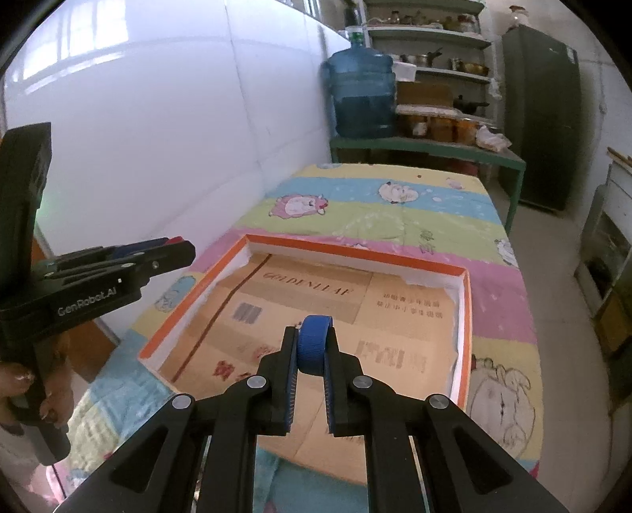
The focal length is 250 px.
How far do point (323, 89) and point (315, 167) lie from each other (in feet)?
1.36

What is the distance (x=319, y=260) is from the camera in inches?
12.53

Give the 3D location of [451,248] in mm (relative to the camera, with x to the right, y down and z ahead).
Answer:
(195, -13, 316)

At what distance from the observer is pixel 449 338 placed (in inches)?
7.98

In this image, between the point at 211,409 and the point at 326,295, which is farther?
the point at 326,295

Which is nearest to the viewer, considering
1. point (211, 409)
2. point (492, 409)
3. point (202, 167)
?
point (211, 409)

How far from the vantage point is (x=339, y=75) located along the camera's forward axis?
2.514 feet

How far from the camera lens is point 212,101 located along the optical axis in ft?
1.17

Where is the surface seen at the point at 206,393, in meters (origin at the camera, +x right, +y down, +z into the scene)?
(-0.105, 0.131, 0.191)

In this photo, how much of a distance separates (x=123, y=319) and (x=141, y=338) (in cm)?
4.9

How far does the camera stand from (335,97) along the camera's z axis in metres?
0.85

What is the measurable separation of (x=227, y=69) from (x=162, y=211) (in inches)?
12.62

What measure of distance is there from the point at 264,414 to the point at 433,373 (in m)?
0.18

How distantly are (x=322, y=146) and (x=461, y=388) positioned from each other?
0.89m

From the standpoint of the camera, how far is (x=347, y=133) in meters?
0.92

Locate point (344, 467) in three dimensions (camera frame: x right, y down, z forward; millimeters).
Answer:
(23, 157, 131)

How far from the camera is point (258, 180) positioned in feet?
1.75

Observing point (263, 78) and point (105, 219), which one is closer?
point (105, 219)

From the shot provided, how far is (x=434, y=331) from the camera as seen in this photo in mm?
213

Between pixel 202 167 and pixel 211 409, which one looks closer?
pixel 211 409

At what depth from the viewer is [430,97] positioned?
77.7 centimetres

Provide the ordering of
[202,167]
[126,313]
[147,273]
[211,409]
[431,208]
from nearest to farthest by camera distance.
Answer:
[211,409]
[147,273]
[126,313]
[202,167]
[431,208]

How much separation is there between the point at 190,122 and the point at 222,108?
89mm
